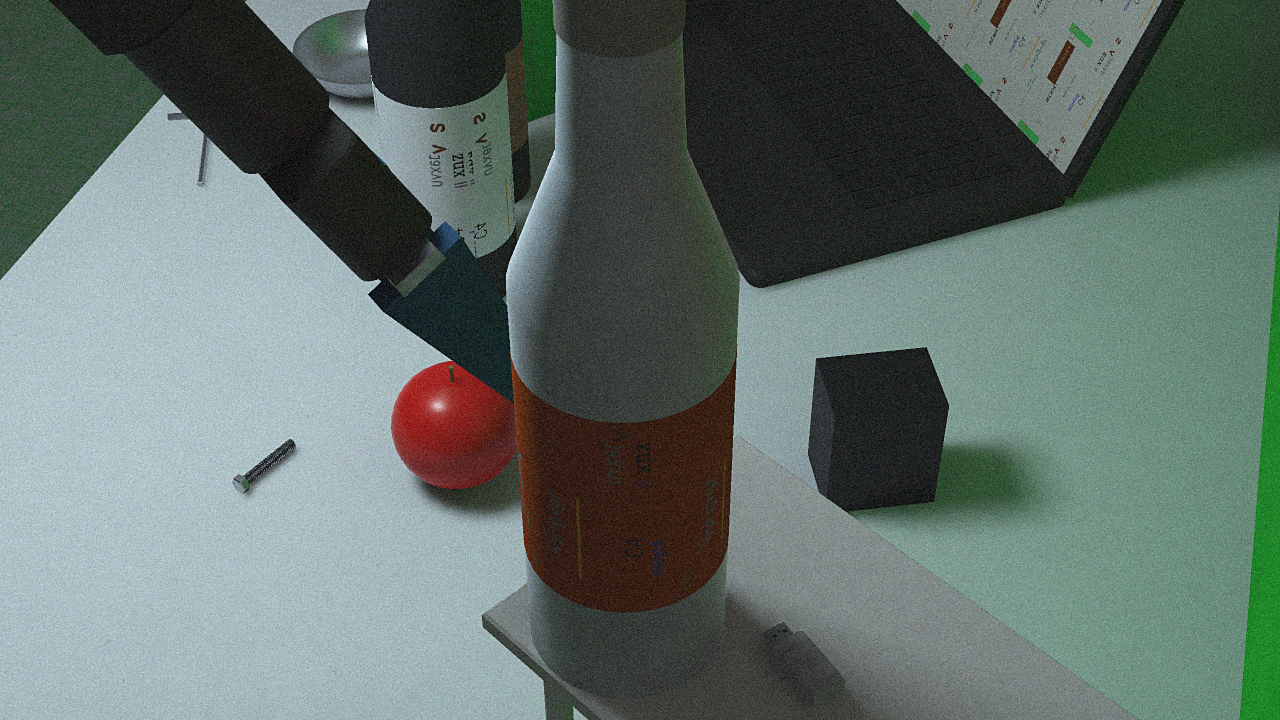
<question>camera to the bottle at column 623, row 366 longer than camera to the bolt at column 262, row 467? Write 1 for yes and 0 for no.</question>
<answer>0</answer>
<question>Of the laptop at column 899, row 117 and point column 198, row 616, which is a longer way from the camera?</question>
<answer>the laptop at column 899, row 117</answer>
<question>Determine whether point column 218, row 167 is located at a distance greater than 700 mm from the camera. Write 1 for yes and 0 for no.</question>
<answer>1</answer>
